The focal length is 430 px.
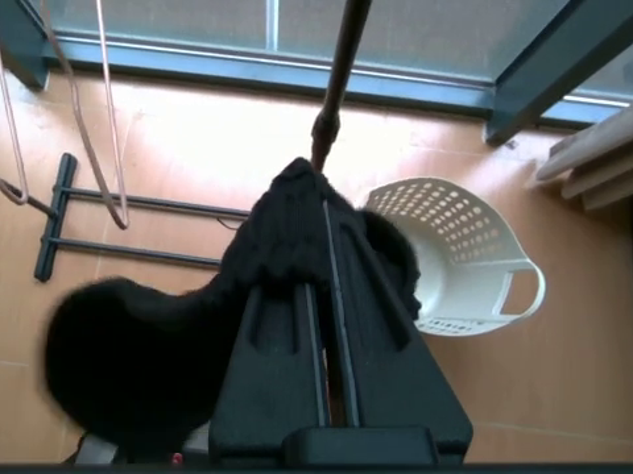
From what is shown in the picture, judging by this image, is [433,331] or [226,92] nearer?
[433,331]

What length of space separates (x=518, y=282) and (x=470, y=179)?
1.158ft

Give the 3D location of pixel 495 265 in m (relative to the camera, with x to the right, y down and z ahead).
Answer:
(0.442, 0.071, 1.104)

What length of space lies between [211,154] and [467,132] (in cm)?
83.0

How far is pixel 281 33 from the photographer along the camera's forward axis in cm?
123.9

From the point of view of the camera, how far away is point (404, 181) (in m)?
1.032

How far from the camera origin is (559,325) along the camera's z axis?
134.2 cm

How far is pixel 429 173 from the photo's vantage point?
1.398m

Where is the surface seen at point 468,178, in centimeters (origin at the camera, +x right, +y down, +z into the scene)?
(48.2, -18.7, 140.8)

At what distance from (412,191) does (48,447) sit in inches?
47.61

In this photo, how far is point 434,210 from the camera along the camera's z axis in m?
1.191

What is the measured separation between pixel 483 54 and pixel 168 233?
3.511ft

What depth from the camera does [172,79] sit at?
53.76 inches

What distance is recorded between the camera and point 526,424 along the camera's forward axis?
127.2cm

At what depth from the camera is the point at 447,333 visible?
3.300ft

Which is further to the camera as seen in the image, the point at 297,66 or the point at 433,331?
the point at 297,66

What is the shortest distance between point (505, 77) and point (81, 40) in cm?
132.7

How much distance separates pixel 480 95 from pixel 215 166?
85.9cm

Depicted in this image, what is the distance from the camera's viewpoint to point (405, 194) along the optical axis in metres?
1.125

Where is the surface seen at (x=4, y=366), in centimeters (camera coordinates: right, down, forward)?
(-89.3, 37.3, 114.7)

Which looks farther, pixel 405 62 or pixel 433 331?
pixel 405 62
